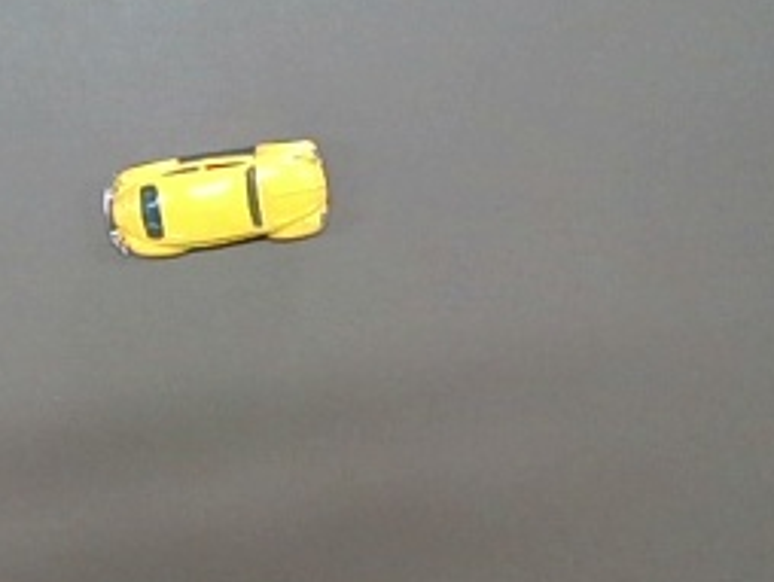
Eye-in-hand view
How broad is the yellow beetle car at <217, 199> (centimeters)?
4.4 cm.
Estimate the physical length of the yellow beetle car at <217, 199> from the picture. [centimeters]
11.1 cm.
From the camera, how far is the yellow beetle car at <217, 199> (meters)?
0.568 m.
